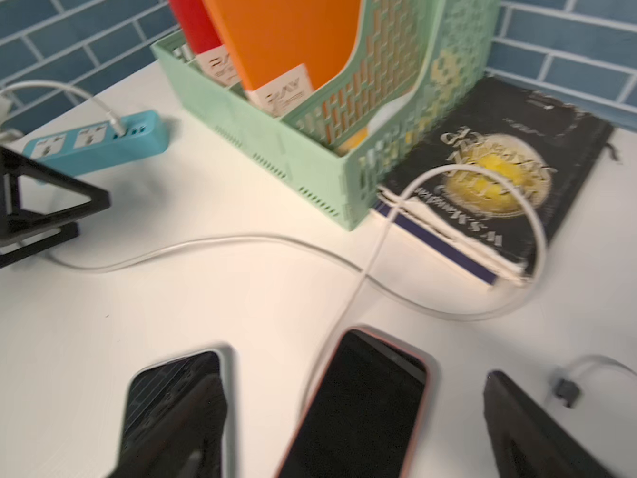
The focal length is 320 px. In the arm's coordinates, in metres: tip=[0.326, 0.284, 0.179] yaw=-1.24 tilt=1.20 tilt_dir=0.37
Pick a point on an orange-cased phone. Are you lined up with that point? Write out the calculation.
Orange-cased phone: at (359, 405)
Going straight down, the gripper lands at: (363, 451)
Error right in the image ≈ -0.002 m
Error up in the image ≈ 0.024 m
Image right, in the arm's axes = (cos(yaw), sin(yaw)) = (cos(-1.24), sin(-1.24)) = (0.325, -0.946)
Image up, in the arm's axes = (-sin(yaw), cos(yaw)) = (0.946, 0.325)
Move = error right · image right + error up · image up = -0.002 · (0.325, -0.946) + 0.024 · (0.946, 0.325) = (0.022, 0.010) m
Goal = tip + move = (0.326, 0.284) + (0.022, 0.010) = (0.348, 0.294) m
Distance to move = √(0.022² + 0.010²) = 0.024 m
Lined up (within 0.02 m)? 0.024 ≥ 0.02, so no
